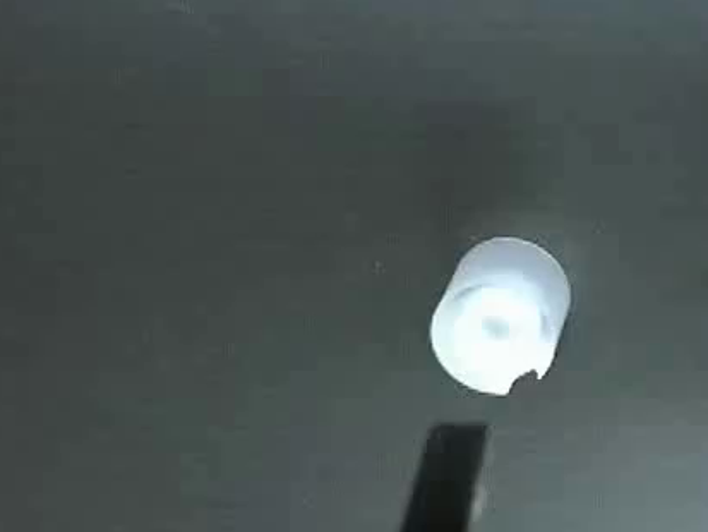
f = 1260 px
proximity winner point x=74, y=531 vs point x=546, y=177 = point x=546, y=177
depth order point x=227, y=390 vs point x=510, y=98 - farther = point x=227, y=390
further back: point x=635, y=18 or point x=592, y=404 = point x=592, y=404
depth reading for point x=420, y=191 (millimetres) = 624
